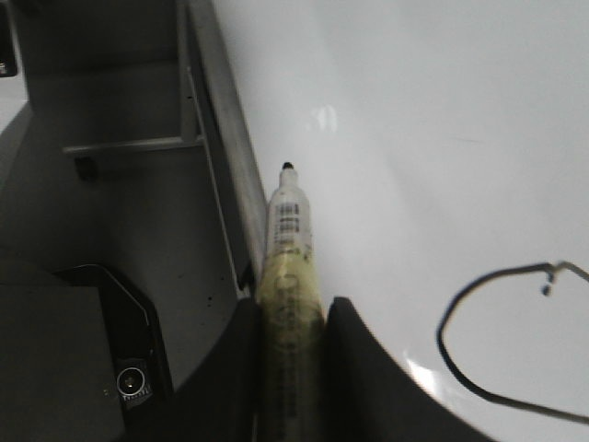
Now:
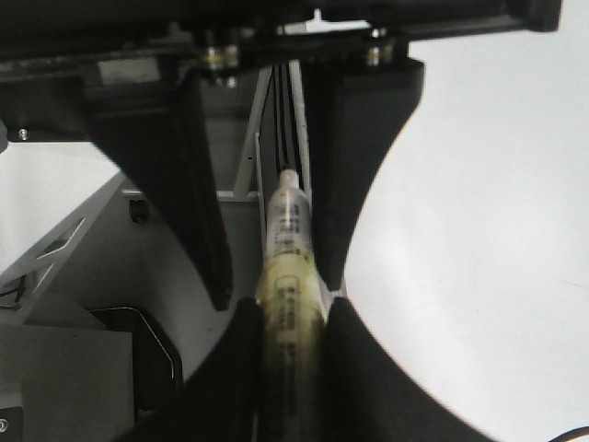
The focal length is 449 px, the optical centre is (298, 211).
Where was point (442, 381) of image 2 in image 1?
[356, 252]
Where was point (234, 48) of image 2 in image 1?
moved
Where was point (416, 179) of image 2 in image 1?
[320, 63]
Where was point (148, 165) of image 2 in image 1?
moved
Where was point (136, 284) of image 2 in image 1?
[96, 242]
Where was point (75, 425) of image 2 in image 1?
[45, 376]
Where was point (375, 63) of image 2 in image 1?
moved
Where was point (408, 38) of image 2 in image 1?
moved
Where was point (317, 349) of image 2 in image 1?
on the gripper
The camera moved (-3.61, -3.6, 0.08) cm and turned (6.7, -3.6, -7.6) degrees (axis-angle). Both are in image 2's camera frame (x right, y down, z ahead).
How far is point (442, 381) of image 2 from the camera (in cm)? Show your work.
Match in image 1: (356, 252)
Lens distortion: small
Corrected for the turn = (356, 252) rotated by (-6.7, 3.6, 7.6) degrees = (377, 316)
Shift in x = 377 − 442 = -65 px
Pixels from centre = 377 − 298 = 79 px
Depth = (focal length × move right − pixels from centre × move ahead) / shift = (449 × (-3.61) − 79 × 0.08) / (-65) = (-1620.89 − 6.32) / (-65) = -1627.21 / (-65) = 25.0 cm
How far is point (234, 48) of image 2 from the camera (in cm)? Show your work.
Match in image 1: it moved, so can't triangulate
Estimated depth ≈ 10.1 cm
